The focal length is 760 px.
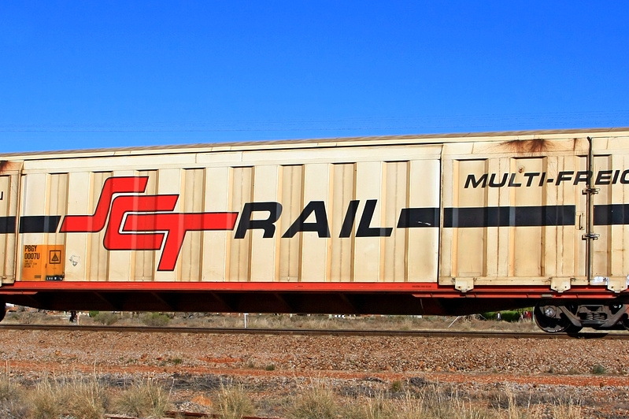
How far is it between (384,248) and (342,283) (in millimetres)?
1024

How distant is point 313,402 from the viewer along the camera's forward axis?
954 cm

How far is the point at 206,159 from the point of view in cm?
1502

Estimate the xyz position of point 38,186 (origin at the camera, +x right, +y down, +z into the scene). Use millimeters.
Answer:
(-5698, -476, 15731)

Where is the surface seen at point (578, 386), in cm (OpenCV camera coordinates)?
(385, 258, 1107)

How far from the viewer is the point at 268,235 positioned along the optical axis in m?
14.5

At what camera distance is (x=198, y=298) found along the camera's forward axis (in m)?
15.5

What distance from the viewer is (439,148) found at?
14097 millimetres

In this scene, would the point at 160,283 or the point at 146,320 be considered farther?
the point at 146,320

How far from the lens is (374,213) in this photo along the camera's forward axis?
14055mm

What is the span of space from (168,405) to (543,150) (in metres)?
8.05

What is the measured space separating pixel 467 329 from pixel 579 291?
12.0 metres

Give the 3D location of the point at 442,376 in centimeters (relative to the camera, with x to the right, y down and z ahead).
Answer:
(211, 273, 1241)

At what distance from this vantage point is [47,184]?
15697mm

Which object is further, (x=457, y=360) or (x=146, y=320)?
(x=146, y=320)

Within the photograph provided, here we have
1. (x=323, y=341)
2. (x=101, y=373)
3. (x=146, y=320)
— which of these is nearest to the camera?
(x=101, y=373)

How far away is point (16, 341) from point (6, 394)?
242 inches

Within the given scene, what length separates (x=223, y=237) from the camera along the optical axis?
1469 centimetres

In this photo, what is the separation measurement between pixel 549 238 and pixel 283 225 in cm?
483

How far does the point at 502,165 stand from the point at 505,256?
1637 millimetres

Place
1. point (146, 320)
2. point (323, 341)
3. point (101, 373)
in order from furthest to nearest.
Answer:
point (146, 320), point (323, 341), point (101, 373)

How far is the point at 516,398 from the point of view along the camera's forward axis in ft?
34.4

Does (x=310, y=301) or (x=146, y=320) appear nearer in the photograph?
(x=310, y=301)
